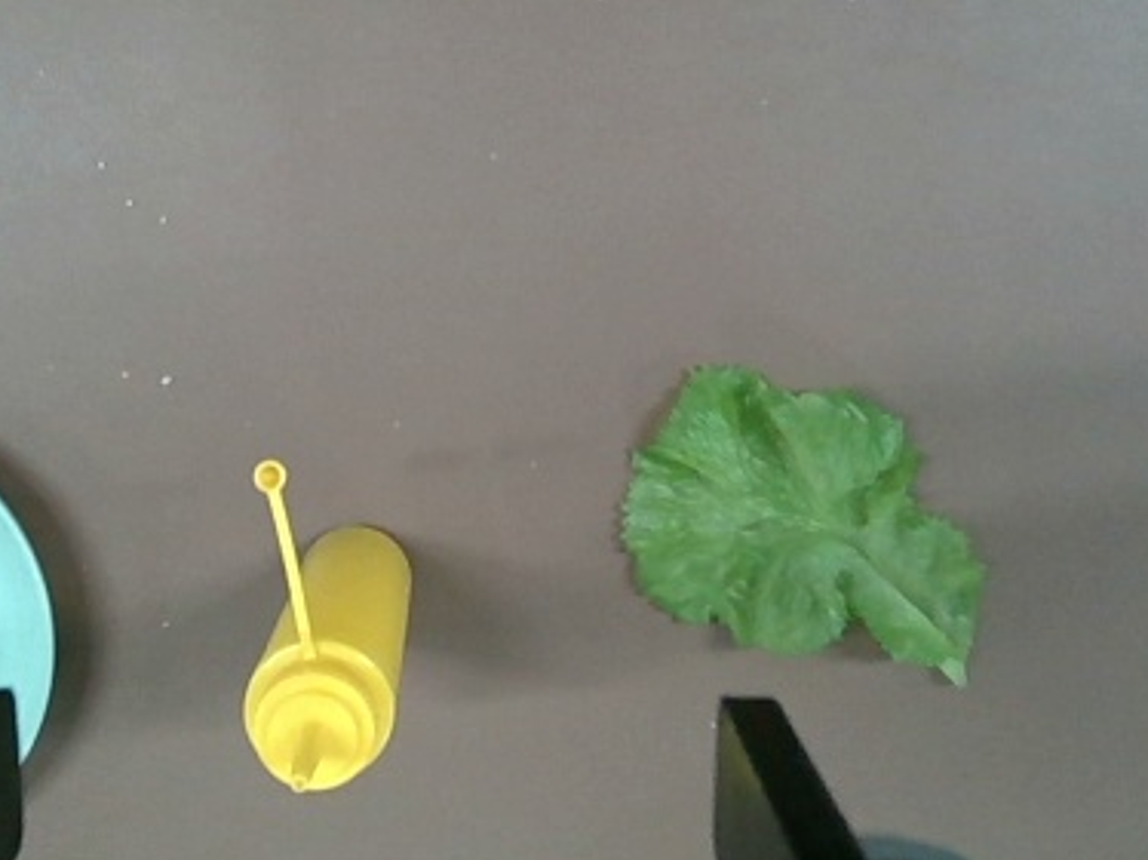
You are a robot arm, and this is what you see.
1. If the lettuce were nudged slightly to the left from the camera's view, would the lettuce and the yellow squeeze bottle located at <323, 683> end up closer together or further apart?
closer together
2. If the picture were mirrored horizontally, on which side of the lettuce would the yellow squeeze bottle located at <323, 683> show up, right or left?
right
